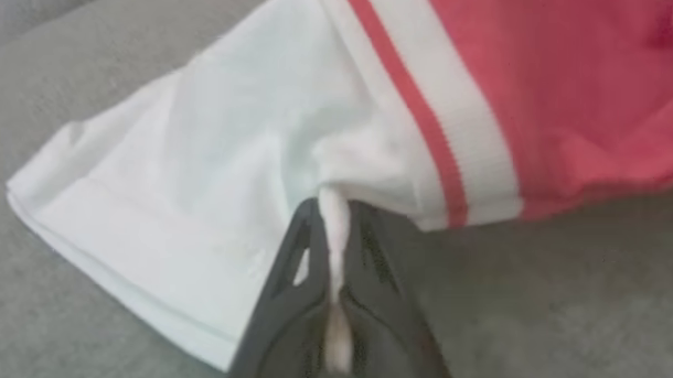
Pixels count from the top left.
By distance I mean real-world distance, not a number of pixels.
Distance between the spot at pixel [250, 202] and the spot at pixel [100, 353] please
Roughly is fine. 5cm
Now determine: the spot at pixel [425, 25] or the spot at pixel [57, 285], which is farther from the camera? the spot at pixel [57, 285]
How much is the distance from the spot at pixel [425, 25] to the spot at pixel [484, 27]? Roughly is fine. 1cm
